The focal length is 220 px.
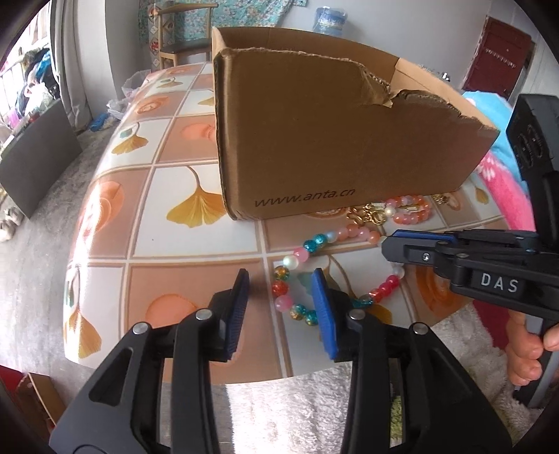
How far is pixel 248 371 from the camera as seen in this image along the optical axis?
9.6 centimetres

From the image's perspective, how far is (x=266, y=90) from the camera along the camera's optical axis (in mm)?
72

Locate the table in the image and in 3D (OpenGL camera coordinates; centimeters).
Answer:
(168, 196), at (-9.0, 2.1, -15.4)

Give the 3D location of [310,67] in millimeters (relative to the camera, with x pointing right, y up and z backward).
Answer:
(11, 59, -66)

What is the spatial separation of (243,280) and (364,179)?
0.337 ft

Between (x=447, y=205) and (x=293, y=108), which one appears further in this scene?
(x=447, y=205)

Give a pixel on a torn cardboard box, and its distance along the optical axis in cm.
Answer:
[331,125], 9.3 cm

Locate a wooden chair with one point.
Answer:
(182, 38)

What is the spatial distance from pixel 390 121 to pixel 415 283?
0.119 meters

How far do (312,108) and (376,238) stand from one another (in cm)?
11.4

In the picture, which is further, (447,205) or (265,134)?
(447,205)

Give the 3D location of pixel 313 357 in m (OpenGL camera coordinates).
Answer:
(0.019, -0.078, -0.104)

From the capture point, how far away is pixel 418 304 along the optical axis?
0.128 metres

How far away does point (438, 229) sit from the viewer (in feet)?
0.574

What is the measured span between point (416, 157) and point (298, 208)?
0.099 m

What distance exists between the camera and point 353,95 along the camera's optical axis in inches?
3.12

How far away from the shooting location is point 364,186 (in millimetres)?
147

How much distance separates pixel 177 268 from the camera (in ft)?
0.405

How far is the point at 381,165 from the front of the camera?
5.11 inches

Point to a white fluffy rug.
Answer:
[314, 394]

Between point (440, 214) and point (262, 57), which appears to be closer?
point (262, 57)

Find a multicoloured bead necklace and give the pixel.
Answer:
[316, 245]
